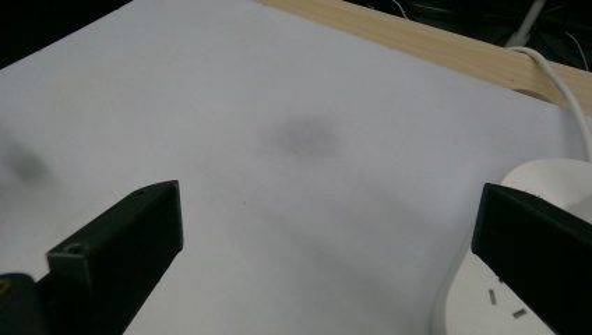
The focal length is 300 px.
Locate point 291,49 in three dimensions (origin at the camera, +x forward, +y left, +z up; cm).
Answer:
(37.5, 0.5, 14.6)

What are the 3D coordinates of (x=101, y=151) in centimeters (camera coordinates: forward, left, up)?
(30.7, 19.7, 1.6)

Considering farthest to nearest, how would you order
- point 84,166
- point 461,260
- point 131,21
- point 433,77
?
point 131,21, point 433,77, point 84,166, point 461,260

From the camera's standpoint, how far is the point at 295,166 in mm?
272

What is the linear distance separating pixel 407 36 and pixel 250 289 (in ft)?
1.20

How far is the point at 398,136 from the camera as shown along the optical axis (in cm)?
28.1

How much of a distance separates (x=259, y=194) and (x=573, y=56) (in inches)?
71.06

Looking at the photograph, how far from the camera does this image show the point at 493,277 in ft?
0.58

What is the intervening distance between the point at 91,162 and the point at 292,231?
217 millimetres

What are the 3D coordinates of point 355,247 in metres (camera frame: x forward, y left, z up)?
(0.225, -0.044, -0.060)

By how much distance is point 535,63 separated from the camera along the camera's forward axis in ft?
1.14

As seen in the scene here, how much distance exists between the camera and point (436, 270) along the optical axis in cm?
21.0

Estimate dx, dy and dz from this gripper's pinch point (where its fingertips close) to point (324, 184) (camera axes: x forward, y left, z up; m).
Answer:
(0.146, -0.016, -0.009)

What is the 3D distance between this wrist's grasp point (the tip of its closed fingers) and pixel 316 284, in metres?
0.12

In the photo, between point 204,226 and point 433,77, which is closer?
point 204,226

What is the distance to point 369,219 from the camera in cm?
23.6

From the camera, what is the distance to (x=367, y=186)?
0.830 feet

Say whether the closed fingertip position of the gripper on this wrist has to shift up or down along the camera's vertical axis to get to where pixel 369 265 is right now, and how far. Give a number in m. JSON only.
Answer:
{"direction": "down", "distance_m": 0.064}

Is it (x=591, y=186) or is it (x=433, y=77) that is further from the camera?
(x=433, y=77)

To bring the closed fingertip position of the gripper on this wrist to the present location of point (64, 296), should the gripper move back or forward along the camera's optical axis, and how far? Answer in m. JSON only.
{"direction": "back", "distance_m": 0.057}

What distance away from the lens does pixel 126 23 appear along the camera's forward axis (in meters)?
0.46

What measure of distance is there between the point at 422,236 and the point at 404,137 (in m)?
0.10

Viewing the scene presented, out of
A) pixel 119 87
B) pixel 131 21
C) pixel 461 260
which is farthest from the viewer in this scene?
pixel 131 21

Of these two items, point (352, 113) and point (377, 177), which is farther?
point (352, 113)

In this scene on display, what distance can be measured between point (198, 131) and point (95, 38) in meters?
0.28

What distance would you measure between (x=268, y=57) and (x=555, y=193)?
1.007 ft

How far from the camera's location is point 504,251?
8.1cm
